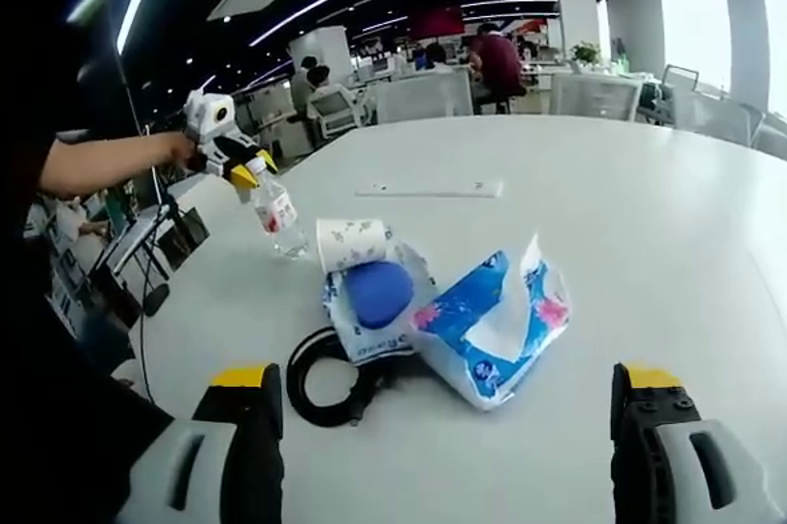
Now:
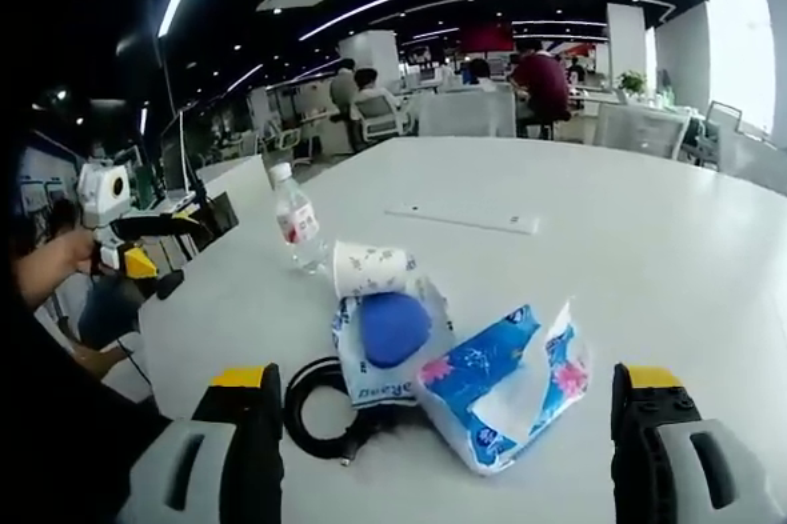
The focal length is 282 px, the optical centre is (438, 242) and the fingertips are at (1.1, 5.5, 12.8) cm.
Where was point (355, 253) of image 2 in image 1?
[336, 227]
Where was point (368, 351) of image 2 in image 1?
[360, 315]
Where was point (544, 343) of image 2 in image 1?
[520, 276]
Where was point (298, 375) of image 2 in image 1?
[297, 350]
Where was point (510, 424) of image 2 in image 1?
[501, 345]
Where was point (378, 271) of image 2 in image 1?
[359, 241]
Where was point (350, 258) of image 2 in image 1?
[331, 232]
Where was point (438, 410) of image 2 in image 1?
[434, 348]
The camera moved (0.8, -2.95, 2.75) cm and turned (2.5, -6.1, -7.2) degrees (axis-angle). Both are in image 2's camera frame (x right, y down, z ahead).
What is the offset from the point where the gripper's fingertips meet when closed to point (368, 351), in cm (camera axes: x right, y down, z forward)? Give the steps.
Match in image 1: (360, 315)
Lens distortion: too large to triangulate
Depth: about 27.3 cm
Right of the camera: about -7.3 cm
Down from the camera: about 11.4 cm
From the fingertips = (right, down, depth) - fingertips = (-7.3, 11.4, 27.3) - (1.1, 5.5, 12.8) = (-8.4, 5.9, 14.5) cm
If I closed now, would that point be between the fingertips? no
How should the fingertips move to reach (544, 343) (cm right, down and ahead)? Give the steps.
Match in image 1: (520, 276)
Lens distortion: too large to triangulate
Depth: about 18.2 cm
Right of the camera: about 7.6 cm
Down from the camera: about 7.2 cm
From the fingertips = (right, down, depth) - fingertips = (7.6, 7.2, 18.2) - (1.1, 5.5, 12.8) = (6.5, 1.7, 5.4) cm
If I closed now, would that point be between the fingertips? no
